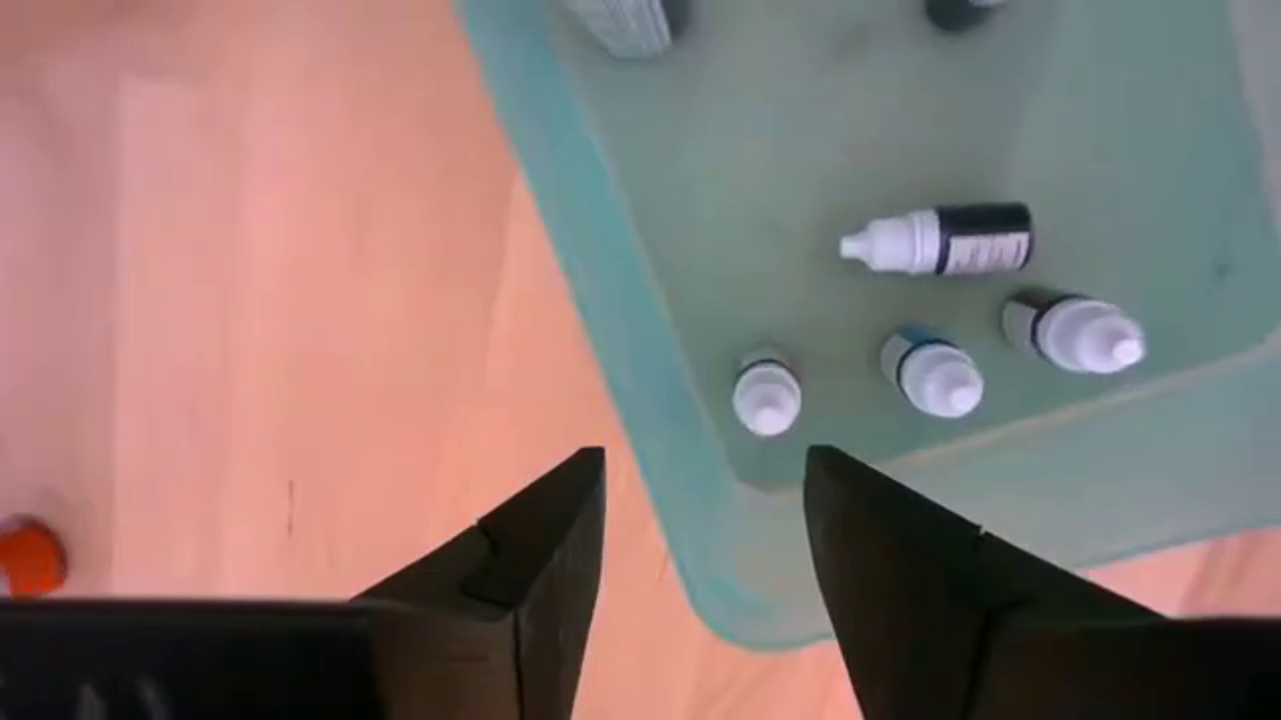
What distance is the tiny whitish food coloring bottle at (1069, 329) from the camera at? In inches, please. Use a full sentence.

Along the camera's viewing axis, the tiny whitish food coloring bottle at (1069, 329) is 6.0 in out.

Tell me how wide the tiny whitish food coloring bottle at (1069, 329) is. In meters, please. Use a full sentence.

Edge to edge, the tiny whitish food coloring bottle at (1069, 329) spans 0.018 m.

